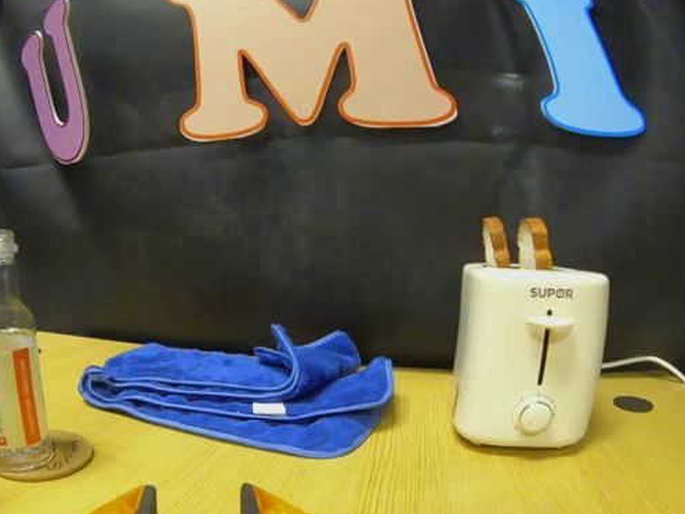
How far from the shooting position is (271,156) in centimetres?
60.1

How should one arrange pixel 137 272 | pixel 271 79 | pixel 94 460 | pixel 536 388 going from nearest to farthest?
1. pixel 94 460
2. pixel 536 388
3. pixel 271 79
4. pixel 137 272

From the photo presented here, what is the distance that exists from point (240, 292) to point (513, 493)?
1.596 feet

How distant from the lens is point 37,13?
1.995 feet

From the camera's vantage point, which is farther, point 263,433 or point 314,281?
point 314,281

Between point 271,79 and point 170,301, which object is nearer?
point 271,79

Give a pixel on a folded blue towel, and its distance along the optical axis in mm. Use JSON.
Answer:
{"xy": [238, 395], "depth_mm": 420}

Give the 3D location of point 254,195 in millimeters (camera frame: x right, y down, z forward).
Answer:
(-120, -100, 612)

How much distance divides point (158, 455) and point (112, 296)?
0.452 m

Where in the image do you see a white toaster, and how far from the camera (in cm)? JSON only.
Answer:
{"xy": [532, 353], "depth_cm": 33.7}

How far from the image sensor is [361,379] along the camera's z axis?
46.8 cm

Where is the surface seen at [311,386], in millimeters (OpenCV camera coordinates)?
(-29, 155, 453)

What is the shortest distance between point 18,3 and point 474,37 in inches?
34.75

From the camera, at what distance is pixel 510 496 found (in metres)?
0.268

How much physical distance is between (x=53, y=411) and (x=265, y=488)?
26.1 cm

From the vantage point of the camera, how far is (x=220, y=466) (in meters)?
0.300

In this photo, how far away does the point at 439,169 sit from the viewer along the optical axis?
0.574 meters

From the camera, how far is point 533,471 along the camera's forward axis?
12.00 inches

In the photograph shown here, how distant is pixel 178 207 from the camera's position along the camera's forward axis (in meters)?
0.629
